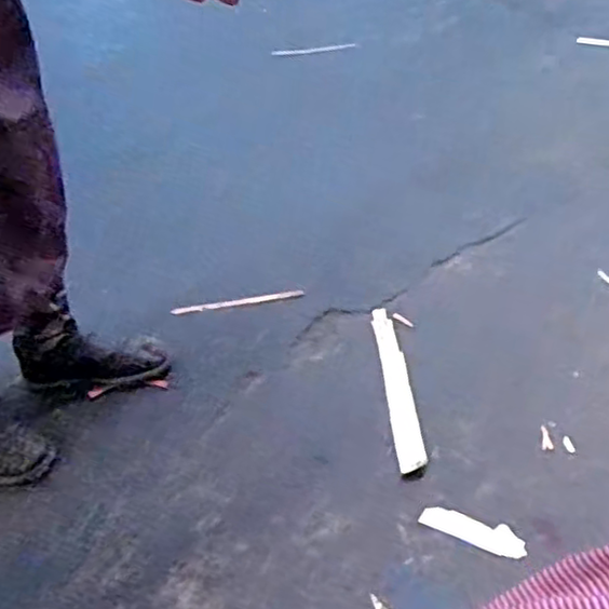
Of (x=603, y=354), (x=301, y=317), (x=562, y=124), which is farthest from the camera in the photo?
(x=562, y=124)

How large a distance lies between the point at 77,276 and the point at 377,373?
21.94 inches

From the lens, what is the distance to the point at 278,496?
115.1cm

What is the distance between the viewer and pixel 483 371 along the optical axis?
120.9 centimetres

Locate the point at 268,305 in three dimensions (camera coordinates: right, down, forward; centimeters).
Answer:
(-7.5, 0.0, 156.1)

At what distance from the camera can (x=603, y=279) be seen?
1338mm

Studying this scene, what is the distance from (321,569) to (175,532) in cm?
23.5

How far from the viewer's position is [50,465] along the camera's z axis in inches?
48.10

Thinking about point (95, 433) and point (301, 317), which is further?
point (301, 317)

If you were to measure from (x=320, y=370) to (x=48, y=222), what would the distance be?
0.539 meters

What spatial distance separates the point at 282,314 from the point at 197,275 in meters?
0.207

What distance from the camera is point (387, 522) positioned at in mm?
1042

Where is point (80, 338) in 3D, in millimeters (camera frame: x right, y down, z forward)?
(-415, 62, 1406)

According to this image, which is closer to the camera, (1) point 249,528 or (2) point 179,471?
(1) point 249,528

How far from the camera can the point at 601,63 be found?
2090 millimetres

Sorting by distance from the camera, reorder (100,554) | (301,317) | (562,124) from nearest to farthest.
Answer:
(100,554) < (301,317) < (562,124)

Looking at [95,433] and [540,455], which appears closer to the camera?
[540,455]

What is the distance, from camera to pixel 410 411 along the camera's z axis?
1.171 meters

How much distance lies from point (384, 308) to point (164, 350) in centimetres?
43.5

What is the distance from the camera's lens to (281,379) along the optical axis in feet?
4.584

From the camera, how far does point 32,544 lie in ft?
3.636

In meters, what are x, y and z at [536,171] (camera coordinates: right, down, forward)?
(0.652, -0.375, 2.033)

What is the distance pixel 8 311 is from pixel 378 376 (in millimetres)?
606
